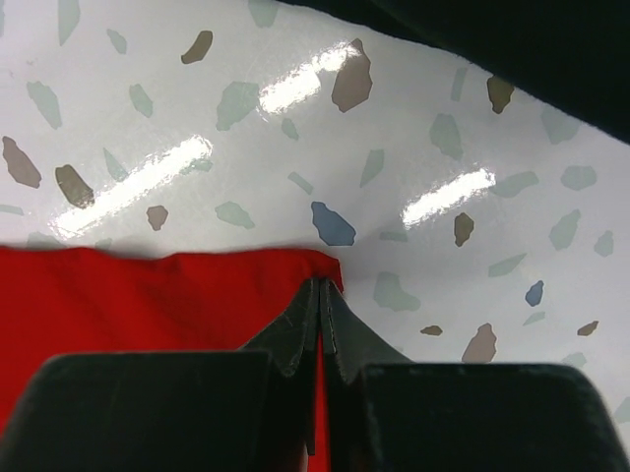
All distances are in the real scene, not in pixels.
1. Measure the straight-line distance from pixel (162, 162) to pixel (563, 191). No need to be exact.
The segment joining pixel (162, 162) and pixel (563, 191) has a length of 0.15 metres.
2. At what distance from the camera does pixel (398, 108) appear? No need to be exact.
Pixel (398, 108) appears at a camera distance of 0.13 metres.
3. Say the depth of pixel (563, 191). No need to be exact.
Pixel (563, 191) lies at roughly 0.14 metres from the camera.
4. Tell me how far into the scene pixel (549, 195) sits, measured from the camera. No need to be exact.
The picture puts pixel (549, 195) at a depth of 0.14 metres.
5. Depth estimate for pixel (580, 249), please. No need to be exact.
By my estimate, pixel (580, 249) is 0.14 metres from the camera.
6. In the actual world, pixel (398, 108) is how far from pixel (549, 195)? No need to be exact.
A string stretched from pixel (398, 108) to pixel (549, 195) would measure 0.06 metres.
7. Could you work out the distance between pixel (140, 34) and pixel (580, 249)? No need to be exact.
The real-world distance between pixel (140, 34) and pixel (580, 249) is approximately 0.18 metres.
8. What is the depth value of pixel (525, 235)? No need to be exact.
In camera coordinates, pixel (525, 235) has a depth of 0.14 metres.
